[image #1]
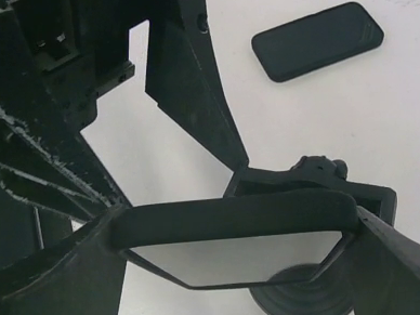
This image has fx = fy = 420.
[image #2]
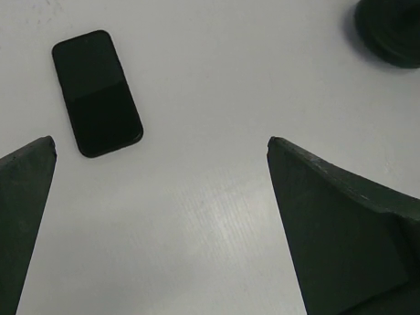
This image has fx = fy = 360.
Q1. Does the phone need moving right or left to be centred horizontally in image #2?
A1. right

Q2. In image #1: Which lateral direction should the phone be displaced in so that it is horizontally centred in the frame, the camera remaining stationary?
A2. left

